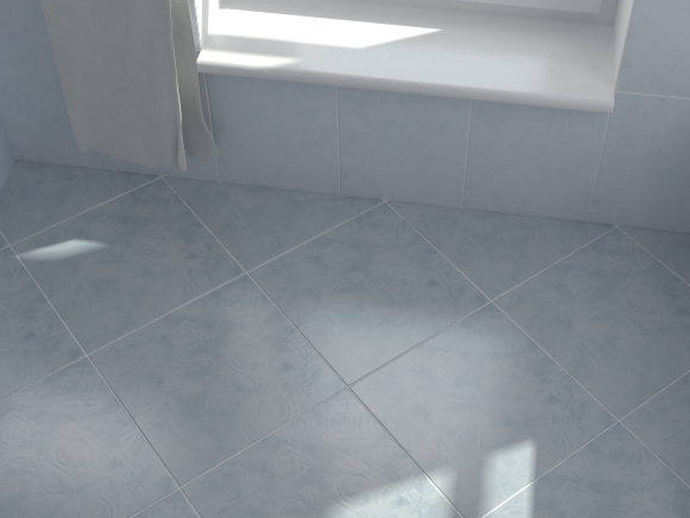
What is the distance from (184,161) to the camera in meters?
2.05

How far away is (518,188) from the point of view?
2065 millimetres

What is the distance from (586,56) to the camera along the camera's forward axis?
1.92 meters

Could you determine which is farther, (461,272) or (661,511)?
(461,272)

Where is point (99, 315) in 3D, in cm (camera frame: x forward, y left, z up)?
(196, 45, -10)

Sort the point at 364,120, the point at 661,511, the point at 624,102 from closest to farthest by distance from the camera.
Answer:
the point at 661,511
the point at 624,102
the point at 364,120

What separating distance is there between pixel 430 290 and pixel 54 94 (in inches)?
32.8

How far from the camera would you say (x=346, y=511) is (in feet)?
5.49

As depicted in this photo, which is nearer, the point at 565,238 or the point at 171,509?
the point at 171,509

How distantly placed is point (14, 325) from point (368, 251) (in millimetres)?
669

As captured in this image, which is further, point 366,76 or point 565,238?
point 565,238

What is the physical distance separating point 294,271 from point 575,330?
543 millimetres

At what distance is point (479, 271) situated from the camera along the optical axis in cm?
201

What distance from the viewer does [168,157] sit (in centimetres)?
205

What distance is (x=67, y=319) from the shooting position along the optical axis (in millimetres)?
1950

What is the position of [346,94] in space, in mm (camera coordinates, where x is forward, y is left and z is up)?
(1965, -4, 309)

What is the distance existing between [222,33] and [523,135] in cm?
60

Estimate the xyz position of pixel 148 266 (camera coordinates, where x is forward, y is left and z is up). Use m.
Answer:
(2.04, 0.38, -0.01)

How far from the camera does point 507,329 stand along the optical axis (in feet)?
6.28

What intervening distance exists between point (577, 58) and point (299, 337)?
726mm

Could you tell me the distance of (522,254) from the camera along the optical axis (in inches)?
80.3

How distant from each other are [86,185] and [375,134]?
2.04ft

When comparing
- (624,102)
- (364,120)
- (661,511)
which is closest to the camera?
(661,511)
